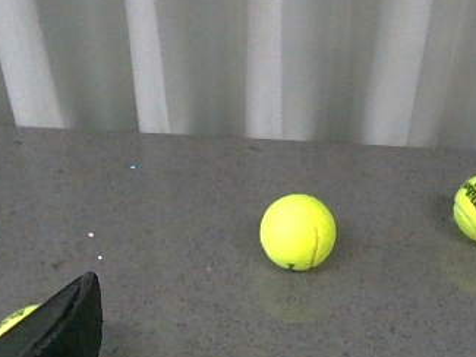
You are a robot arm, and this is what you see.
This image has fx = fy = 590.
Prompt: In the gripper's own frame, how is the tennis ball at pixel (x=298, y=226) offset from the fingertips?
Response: right by 0.6 centimetres; down by 21.5 centimetres; forward by 33.2 centimetres

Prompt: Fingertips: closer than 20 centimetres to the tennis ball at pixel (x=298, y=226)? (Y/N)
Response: N

